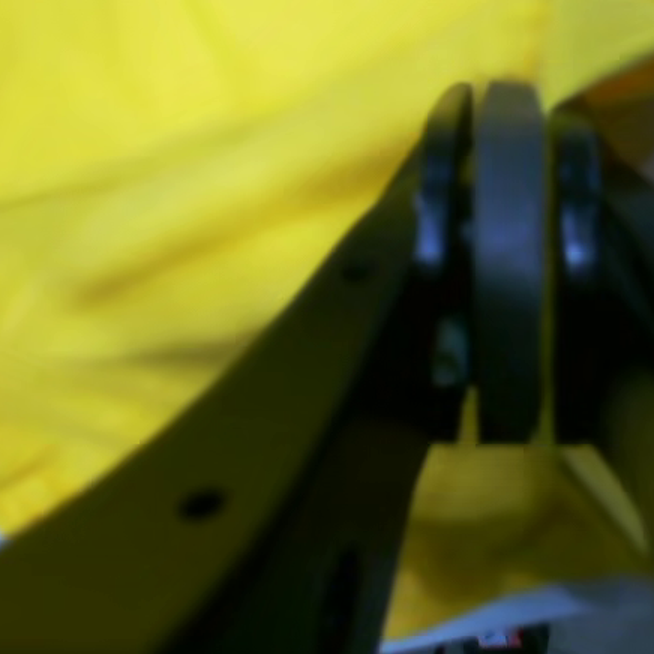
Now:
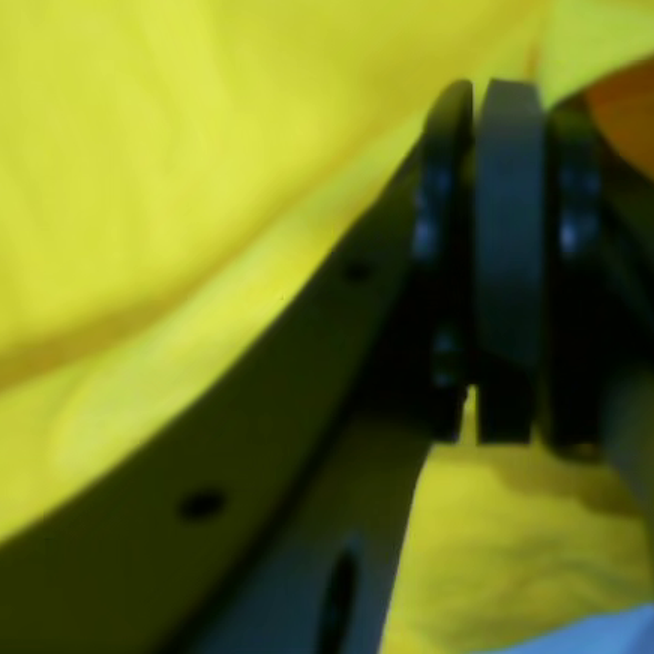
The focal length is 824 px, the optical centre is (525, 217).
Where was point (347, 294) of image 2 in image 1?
on the gripper
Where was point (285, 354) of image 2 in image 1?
on the gripper
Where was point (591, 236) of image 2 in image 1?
on the gripper
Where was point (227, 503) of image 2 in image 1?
on the gripper
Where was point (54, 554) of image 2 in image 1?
on the gripper
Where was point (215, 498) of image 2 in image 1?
on the gripper
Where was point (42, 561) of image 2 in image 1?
on the gripper
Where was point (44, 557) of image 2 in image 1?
on the gripper
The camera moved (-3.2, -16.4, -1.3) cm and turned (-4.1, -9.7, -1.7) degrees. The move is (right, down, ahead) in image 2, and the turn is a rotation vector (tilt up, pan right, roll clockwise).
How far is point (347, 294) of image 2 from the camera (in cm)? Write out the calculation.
Same point in image 1: it moves with the camera, so can't triangulate
Estimated depth ≈ 8.0 cm
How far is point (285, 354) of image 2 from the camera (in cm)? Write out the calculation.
Same point in image 1: it moves with the camera, so can't triangulate
Estimated depth ≈ 7.2 cm
